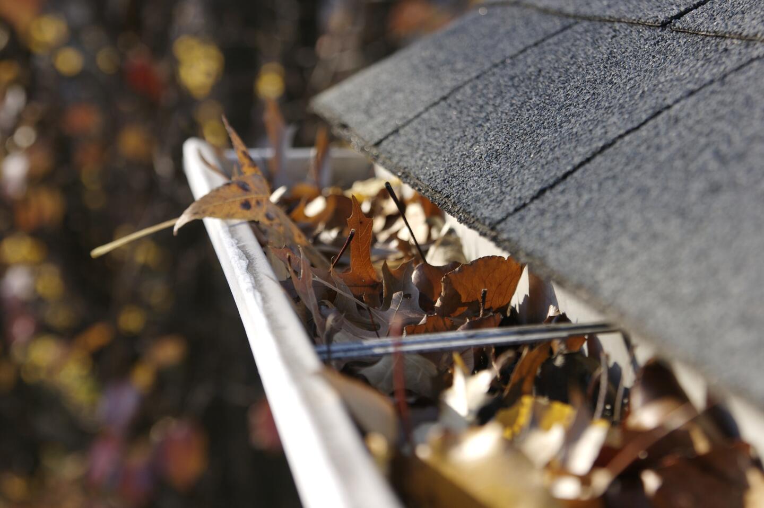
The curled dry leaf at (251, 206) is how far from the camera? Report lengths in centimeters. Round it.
That's 52 centimeters.

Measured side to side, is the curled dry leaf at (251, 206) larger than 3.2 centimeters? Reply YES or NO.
YES

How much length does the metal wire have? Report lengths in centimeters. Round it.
12 centimeters.

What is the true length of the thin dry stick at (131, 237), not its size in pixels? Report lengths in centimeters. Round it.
I'd guess 5 centimeters.

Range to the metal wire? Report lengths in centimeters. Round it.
Somewhere near 42 centimeters.

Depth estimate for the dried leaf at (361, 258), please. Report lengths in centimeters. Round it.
50 centimeters.

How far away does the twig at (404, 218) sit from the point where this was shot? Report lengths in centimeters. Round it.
Approximately 50 centimeters.

